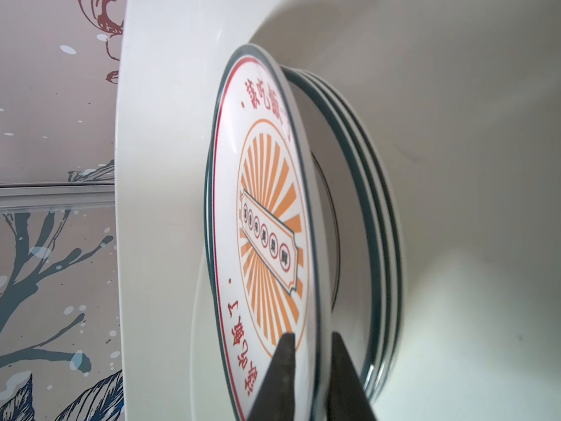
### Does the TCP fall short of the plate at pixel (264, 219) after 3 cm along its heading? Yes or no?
yes

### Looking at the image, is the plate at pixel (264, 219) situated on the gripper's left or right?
left

